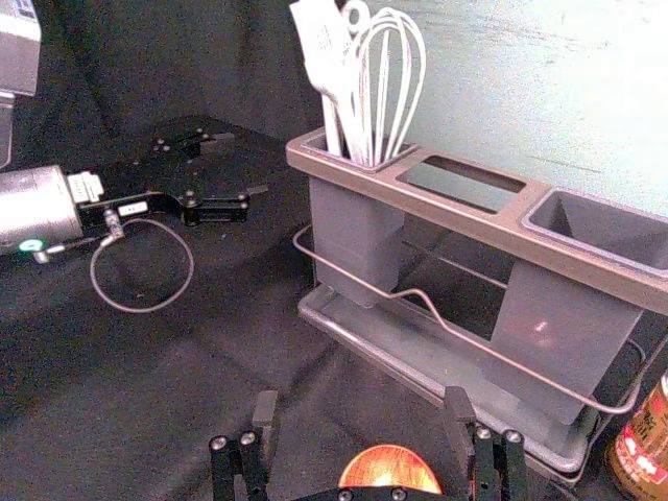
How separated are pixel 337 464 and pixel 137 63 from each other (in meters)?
0.712

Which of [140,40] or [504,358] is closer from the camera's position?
[504,358]

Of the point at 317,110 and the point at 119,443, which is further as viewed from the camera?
the point at 317,110

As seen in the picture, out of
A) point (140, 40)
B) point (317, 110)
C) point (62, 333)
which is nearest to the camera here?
point (62, 333)

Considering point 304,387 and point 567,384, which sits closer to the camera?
point 567,384

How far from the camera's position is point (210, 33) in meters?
0.736

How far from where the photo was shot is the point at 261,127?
89.4 centimetres

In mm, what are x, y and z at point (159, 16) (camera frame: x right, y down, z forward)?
(-289, -392, 677)

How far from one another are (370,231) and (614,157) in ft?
1.937

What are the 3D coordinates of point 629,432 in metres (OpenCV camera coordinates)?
(0.169, 0.103, 0.232)

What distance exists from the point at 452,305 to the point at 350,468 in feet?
0.626

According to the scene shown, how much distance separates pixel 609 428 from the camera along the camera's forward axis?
0.291m

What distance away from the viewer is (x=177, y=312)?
381 millimetres

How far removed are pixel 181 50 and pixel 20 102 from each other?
266 millimetres

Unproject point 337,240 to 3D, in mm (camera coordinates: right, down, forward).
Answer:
(3, -8, 304)

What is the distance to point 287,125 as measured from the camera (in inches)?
36.31

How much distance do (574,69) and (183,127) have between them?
2.185ft

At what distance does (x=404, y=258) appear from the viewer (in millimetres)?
440

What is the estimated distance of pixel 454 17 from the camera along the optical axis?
70.0cm

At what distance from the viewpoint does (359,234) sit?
0.283 meters

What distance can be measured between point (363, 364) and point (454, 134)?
61.6 centimetres

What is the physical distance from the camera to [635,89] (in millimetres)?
598

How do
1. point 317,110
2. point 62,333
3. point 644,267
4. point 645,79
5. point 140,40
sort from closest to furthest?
point 644,267
point 62,333
point 645,79
point 140,40
point 317,110
